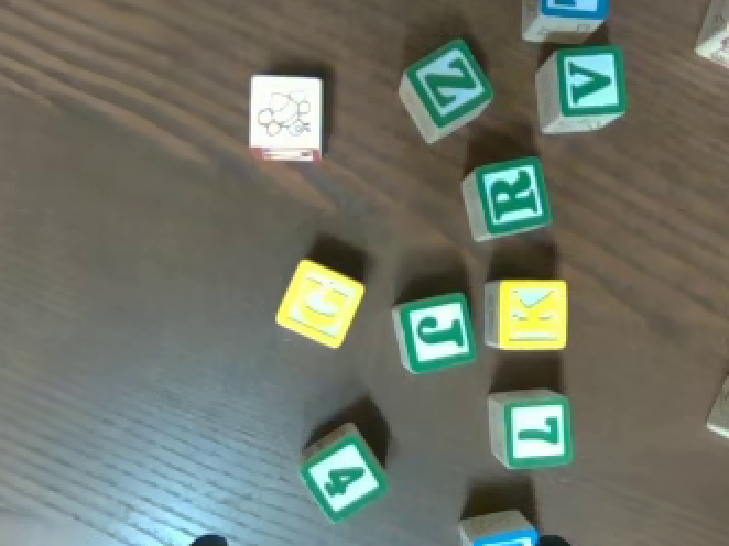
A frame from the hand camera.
Query: If the photo were rotated 180 degrees, which side of the yellow block at [316, 309] would the green block at [434, 326] be on, left or right? Return JSON.
Result: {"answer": "left"}
Query: If the arms must not cross, with one working from the image's left and the other from its right, which object goes to the left arm, the green block at [434, 326] or the yellow block at [316, 309]? Return JSON.
Result: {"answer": "the yellow block"}
